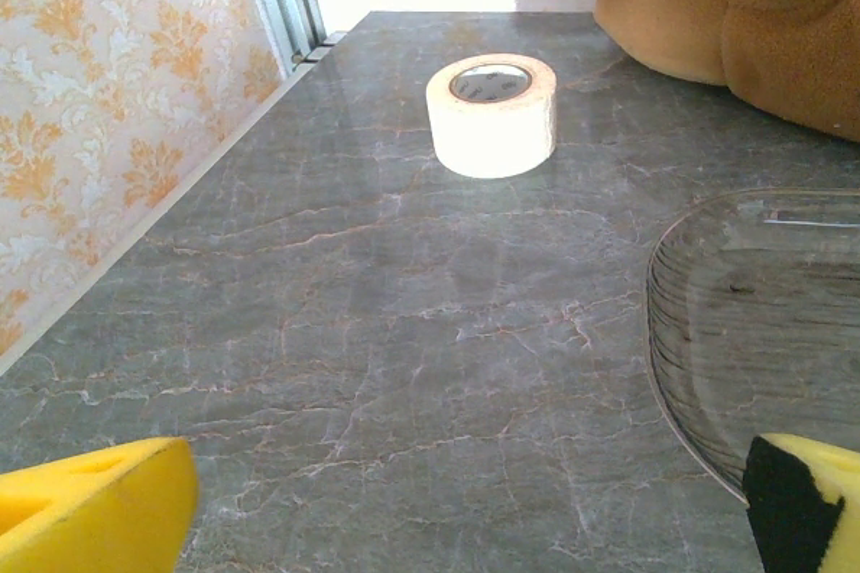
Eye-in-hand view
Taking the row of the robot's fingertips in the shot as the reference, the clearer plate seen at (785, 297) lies above it.
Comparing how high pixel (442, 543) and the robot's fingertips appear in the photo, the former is lower.
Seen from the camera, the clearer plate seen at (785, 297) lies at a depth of 21.4 cm.
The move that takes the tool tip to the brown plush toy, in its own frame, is 13.8 cm right, 6.3 cm up and 19.2 cm forward.
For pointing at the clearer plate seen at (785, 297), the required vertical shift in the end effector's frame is down.
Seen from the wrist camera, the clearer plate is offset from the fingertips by 12.2 cm right.
